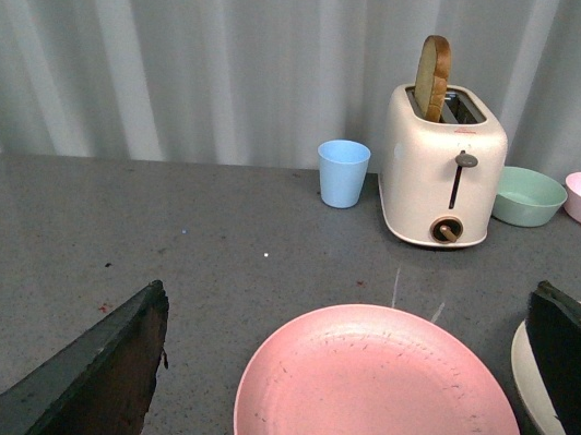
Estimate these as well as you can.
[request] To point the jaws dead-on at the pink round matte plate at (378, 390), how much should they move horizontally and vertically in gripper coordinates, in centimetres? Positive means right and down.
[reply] 5.8, 27.9
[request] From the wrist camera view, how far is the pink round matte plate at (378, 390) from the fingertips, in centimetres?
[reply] 33.9
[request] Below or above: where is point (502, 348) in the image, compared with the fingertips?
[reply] below
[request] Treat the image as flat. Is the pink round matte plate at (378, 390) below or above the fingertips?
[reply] below
